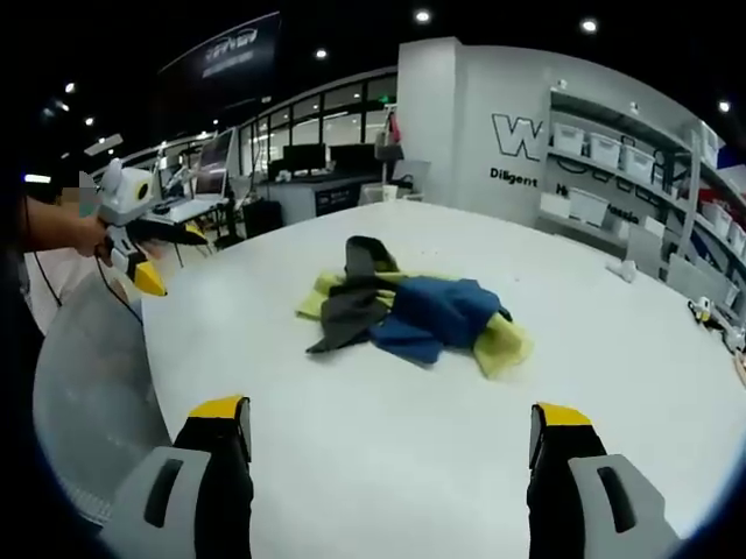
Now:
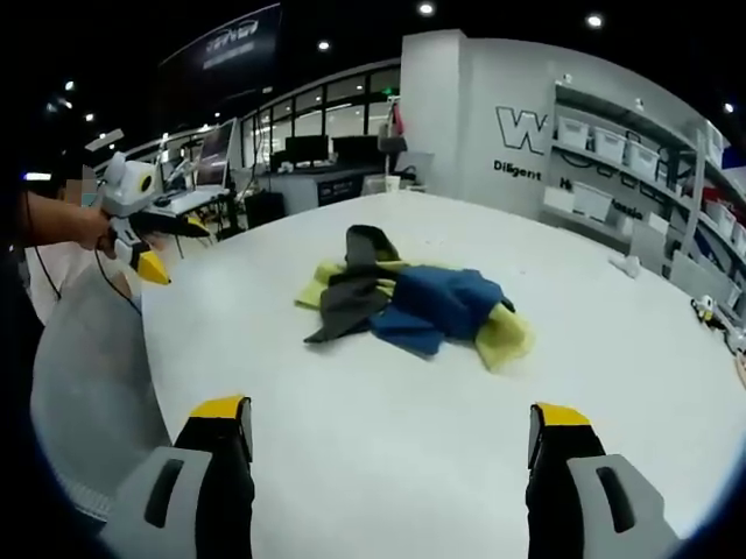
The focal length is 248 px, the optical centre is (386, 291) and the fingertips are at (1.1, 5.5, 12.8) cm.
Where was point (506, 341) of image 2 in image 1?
[504, 349]
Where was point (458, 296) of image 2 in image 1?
[456, 306]
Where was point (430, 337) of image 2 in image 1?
[429, 346]
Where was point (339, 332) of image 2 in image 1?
[340, 343]
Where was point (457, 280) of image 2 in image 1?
[455, 290]
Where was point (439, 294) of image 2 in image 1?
[438, 304]
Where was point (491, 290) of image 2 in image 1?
[489, 300]
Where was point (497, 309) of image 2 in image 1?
[494, 318]
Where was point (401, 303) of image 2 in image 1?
[401, 313]
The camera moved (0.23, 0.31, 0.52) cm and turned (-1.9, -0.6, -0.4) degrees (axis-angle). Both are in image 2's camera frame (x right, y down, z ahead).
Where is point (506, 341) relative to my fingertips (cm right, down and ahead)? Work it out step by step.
Same point in image 1: (504, 349)
Lens distortion: small
With the camera's turn undone = (504, 349) rotated by (1.9, 0.6, 0.4) degrees = (506, 341)
Shift in x = 506 − 506 = 0 px, too small to triangulate
Depth by eye ≈ 25.2 cm
Right of the camera ≈ 13.5 cm
Down from the camera ≈ 5.7 cm
Offset = (right, down, depth) − fingertips = (13.5, 5.7, 25.2) − (1.1, 5.5, 12.8) = (12.4, 0.2, 12.4) cm
Between the fingers? no
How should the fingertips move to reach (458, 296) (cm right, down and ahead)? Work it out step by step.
Same point in image 1: (456, 306)
Lens distortion: small
With the camera's turn undone = (456, 306) rotated by (1.9, 0.6, 0.4) degrees = (459, 298)
Shift in y = 298 − 296 = 2 px, too small to triangulate
Depth by eye ≈ 29.3 cm
Right of the camera ≈ 8.8 cm
Down from the camera ≈ 0.6 cm
Offset = (right, down, depth) − fingertips = (8.8, 0.6, 29.3) − (1.1, 5.5, 12.8) = (7.7, -4.9, 16.5) cm
Between the fingers? no
